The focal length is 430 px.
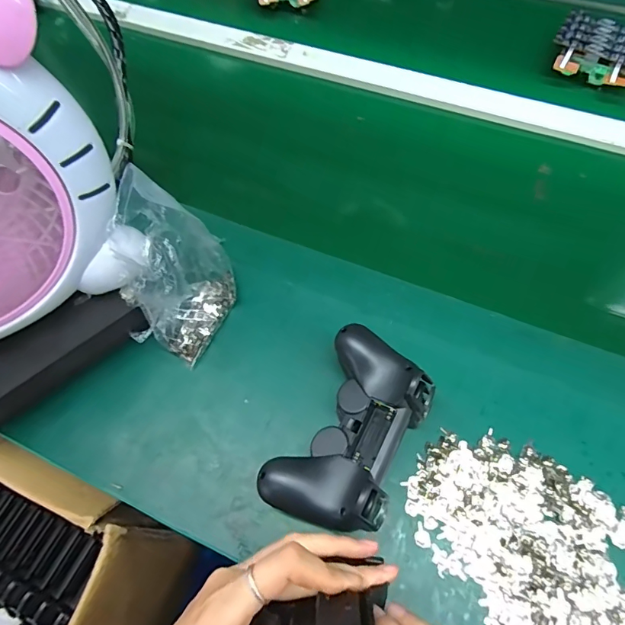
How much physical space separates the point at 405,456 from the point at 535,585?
12.4 centimetres

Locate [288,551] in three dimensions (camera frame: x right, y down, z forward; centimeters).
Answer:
(-1.2, 12.2, 22.7)

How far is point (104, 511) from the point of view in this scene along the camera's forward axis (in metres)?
0.372

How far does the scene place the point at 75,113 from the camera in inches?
10.90

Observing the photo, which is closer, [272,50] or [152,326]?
[152,326]

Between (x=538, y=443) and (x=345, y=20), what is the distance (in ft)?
3.409

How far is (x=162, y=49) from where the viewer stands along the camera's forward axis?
0.501m

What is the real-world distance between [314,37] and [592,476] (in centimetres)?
105.2

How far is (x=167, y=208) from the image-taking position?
1.212 ft

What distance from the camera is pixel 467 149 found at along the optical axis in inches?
32.24

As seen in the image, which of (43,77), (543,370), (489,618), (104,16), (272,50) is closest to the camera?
(43,77)

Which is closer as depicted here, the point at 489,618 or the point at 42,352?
the point at 489,618

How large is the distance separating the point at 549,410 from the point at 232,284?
1.060 ft

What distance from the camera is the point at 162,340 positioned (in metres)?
0.396

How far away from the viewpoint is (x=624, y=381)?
1.296 feet

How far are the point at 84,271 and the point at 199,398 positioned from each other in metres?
0.148

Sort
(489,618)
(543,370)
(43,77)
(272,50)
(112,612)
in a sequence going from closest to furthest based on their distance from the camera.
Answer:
1. (43,77)
2. (489,618)
3. (112,612)
4. (543,370)
5. (272,50)

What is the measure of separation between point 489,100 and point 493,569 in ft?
2.546

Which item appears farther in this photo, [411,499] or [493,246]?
[493,246]

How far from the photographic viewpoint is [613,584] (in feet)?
1.062

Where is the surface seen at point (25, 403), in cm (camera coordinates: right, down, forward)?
(-24.5, 7.7, 37.6)

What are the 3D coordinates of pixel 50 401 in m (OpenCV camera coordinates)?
(-0.233, 0.078, 0.391)

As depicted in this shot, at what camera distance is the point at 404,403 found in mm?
328
